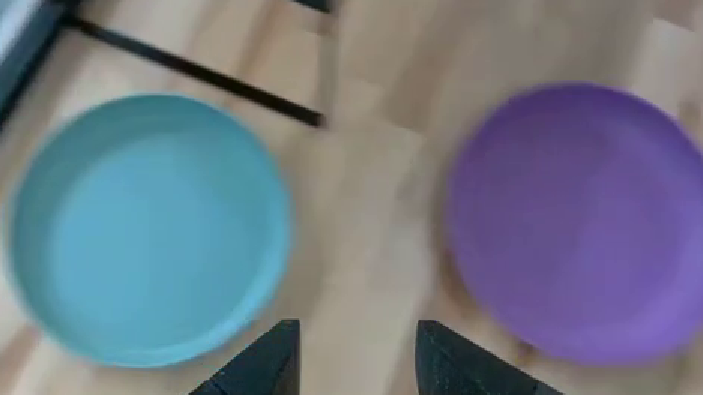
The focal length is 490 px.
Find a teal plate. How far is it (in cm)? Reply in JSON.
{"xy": [152, 215], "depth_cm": 33.8}
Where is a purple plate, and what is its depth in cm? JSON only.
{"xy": [592, 238], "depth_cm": 34.5}
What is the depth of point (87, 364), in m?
0.320
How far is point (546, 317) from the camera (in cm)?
32.6
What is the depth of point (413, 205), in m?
0.349
